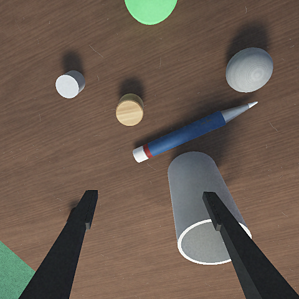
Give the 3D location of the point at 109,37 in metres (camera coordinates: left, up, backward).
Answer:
(0.040, 0.112, -0.204)

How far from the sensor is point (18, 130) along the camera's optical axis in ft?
0.832

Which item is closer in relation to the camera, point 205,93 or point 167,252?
point 205,93

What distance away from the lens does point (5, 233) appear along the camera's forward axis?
1.153 ft

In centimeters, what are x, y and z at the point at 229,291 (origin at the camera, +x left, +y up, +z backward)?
(-16.5, -29.4, -44.1)

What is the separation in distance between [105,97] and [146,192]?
0.149m

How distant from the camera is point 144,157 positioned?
10.01 inches

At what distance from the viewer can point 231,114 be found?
231mm

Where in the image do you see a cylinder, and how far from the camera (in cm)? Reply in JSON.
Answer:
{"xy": [129, 109], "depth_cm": 21.5}

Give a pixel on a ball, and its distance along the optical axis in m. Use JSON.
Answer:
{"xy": [249, 70], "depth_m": 0.186}

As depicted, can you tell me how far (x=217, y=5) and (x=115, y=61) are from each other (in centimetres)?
10.7

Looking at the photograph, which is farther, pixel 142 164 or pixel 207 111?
pixel 142 164

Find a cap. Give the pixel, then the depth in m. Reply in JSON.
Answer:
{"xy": [70, 84], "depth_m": 0.201}

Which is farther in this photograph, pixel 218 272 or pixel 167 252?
pixel 218 272

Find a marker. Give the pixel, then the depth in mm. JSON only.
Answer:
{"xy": [189, 132], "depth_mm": 239}

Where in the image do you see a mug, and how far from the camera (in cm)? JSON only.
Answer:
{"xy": [192, 210], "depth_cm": 19.2}

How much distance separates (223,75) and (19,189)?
0.315 meters

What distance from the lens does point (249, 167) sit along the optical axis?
285 millimetres

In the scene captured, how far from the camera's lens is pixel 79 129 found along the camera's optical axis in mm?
254

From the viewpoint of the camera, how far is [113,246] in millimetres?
368

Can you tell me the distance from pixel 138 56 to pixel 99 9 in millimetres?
54

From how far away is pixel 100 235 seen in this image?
0.353 metres
